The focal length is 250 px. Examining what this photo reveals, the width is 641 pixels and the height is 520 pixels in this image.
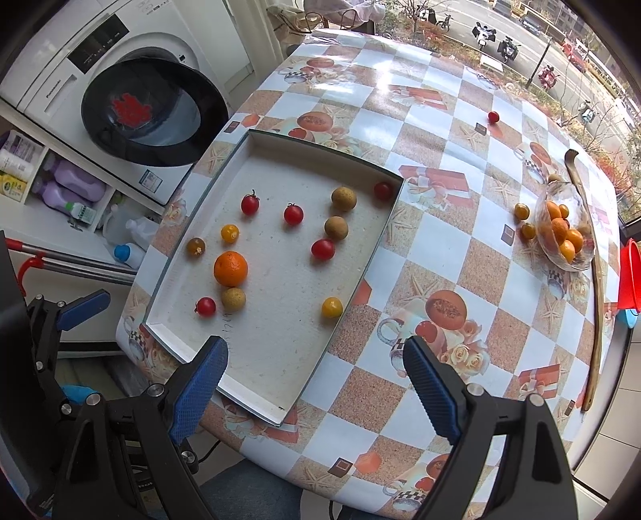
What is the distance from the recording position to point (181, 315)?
280 millimetres

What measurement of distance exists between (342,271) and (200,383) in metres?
0.199

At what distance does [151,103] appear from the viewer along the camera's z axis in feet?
1.354

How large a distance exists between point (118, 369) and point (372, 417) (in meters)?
1.136

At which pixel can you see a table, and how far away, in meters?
[421,248], 0.256 meters

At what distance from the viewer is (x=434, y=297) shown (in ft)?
0.804

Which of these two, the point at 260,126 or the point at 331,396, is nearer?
the point at 331,396

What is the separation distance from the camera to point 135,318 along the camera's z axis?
11.54 inches

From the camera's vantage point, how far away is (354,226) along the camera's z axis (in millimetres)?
268

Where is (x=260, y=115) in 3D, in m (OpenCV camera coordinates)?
(-0.084, -0.248, 0.321)

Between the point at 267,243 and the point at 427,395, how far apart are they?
0.765ft

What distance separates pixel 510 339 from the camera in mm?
221

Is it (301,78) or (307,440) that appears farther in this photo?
(301,78)

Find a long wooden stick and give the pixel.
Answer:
[596,280]

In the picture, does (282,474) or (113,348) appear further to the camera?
(113,348)

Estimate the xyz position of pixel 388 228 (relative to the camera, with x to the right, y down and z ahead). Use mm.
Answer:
(83, -50, 265)

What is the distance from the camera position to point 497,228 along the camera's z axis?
24.5 centimetres

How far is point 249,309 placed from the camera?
0.874ft

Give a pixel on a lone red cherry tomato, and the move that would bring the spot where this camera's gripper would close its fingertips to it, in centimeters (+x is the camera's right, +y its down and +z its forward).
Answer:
(493, 117), offset (28.8, -28.9, 12.8)

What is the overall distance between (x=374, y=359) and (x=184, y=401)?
21.2 centimetres
